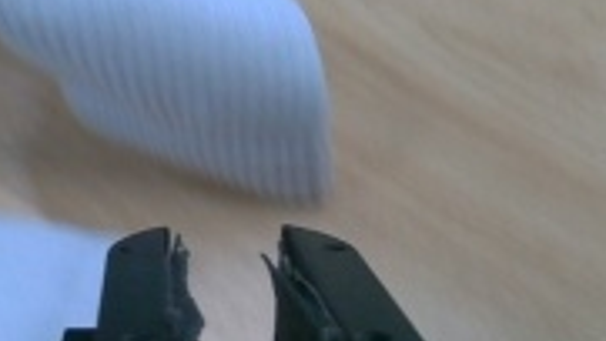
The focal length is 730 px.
distance from camera to the spot at pixel (366, 225): 176 mm
the spot at pixel (115, 78) camera depth: 158 mm
depth of the spot at pixel (333, 68): 202 mm
dist the spot at pixel (115, 78) to the spot at pixel (135, 182): 35 mm
the spot at pixel (366, 225) to the spot at pixel (333, 68) dist: 48 mm
